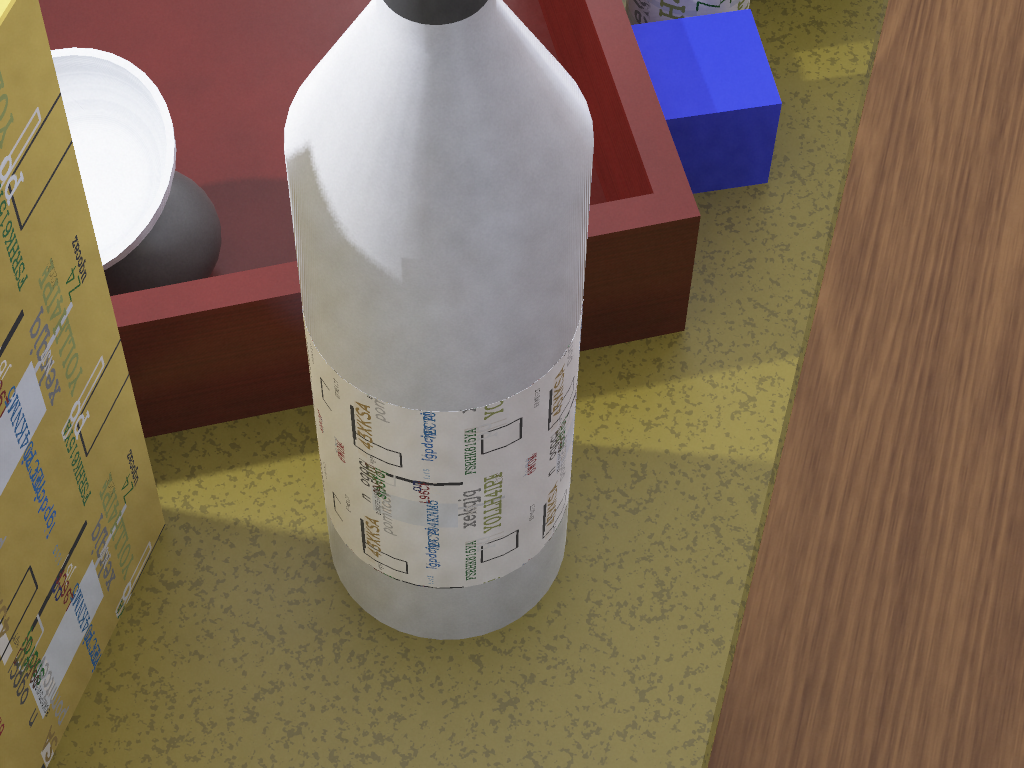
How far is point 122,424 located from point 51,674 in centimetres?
8.8

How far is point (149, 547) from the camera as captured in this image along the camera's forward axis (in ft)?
2.657

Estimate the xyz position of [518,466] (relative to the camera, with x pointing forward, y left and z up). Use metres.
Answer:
(0.709, -0.002, -0.027)

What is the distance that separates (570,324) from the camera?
672 mm

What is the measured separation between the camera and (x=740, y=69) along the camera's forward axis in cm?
88.0

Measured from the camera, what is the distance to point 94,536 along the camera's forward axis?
0.747 m

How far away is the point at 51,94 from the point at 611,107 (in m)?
0.301

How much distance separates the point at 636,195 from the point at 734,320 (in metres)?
0.069

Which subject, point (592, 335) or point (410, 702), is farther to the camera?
point (592, 335)

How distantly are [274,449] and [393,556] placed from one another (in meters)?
0.107

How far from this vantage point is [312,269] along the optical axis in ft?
2.099

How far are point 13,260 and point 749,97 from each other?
355mm

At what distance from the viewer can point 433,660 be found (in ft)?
2.601

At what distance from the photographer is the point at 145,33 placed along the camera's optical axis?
0.949 m

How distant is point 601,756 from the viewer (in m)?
0.774

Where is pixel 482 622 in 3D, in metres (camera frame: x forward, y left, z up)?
(0.790, 0.011, -0.085)

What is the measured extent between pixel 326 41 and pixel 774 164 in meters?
0.199

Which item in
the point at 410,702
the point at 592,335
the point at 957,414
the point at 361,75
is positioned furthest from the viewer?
the point at 957,414

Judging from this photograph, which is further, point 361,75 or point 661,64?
point 661,64

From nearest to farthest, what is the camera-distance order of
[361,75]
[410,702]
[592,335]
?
[361,75]
[410,702]
[592,335]

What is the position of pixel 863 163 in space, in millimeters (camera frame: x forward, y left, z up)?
(1807, -288, 181)

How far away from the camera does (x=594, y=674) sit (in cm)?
79.1

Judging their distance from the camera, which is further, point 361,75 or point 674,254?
point 674,254
